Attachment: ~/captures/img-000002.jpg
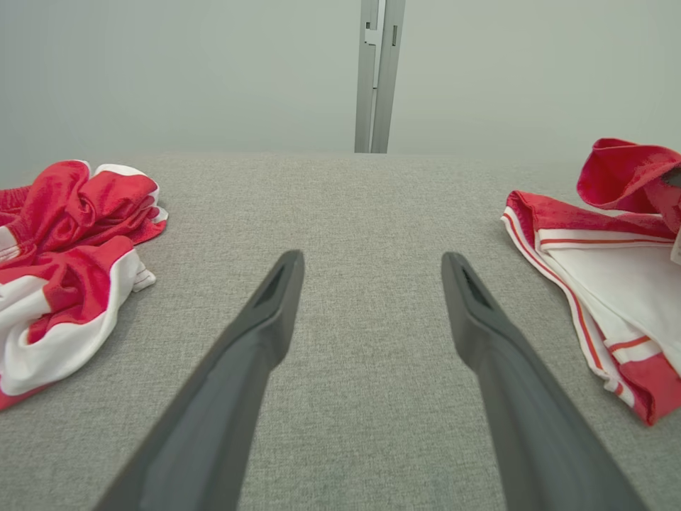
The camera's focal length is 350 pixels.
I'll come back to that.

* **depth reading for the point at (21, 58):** 24 inches
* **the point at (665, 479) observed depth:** 7 inches
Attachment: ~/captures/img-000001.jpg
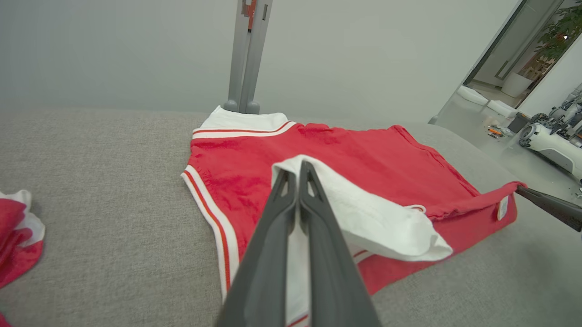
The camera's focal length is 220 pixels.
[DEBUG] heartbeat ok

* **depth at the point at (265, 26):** 22 inches
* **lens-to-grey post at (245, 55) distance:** 23 inches
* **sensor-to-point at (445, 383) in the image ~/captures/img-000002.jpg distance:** 8 inches
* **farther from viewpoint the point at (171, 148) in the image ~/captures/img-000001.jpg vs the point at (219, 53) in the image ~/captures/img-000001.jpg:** the point at (219, 53) in the image ~/captures/img-000001.jpg
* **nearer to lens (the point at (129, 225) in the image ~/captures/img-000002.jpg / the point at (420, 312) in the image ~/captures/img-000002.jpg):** the point at (420, 312) in the image ~/captures/img-000002.jpg
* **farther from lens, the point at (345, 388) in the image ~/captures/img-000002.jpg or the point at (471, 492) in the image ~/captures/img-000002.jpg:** the point at (345, 388) in the image ~/captures/img-000002.jpg
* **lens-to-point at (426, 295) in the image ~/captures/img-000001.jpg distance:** 8 inches
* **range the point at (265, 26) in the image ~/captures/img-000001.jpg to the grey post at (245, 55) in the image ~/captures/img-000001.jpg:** 3 inches
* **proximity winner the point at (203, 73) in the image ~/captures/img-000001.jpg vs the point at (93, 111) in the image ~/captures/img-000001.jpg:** the point at (93, 111) in the image ~/captures/img-000001.jpg
